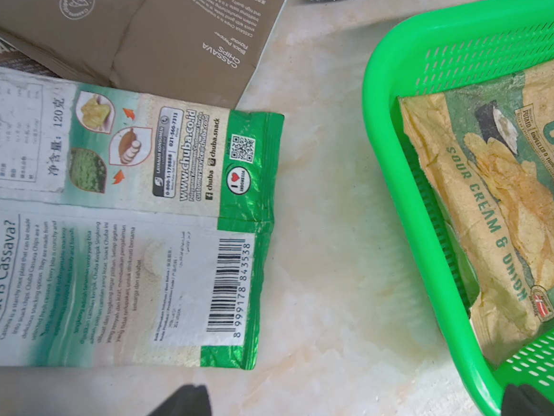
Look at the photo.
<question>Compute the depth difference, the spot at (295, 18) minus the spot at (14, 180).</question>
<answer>5.8 cm.</answer>
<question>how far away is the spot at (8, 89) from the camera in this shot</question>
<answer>25.0 cm.</answer>
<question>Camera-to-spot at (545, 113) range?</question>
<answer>25.2 cm.</answer>
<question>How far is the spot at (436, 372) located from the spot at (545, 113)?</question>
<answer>24.0 cm.</answer>
